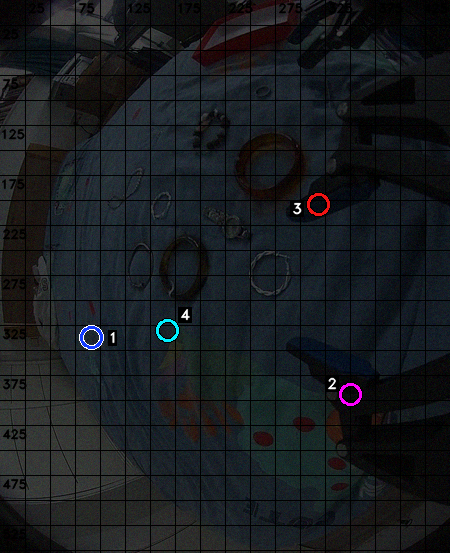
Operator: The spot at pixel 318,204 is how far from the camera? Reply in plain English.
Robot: Roughly 86mm from the viewpoint.
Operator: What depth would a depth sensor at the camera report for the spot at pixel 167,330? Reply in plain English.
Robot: That's 258mm.
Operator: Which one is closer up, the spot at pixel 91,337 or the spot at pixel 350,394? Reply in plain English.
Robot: The spot at pixel 350,394 is nearer the lens.
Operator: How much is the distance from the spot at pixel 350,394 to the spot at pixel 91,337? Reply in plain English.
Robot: Straight line: 558mm.
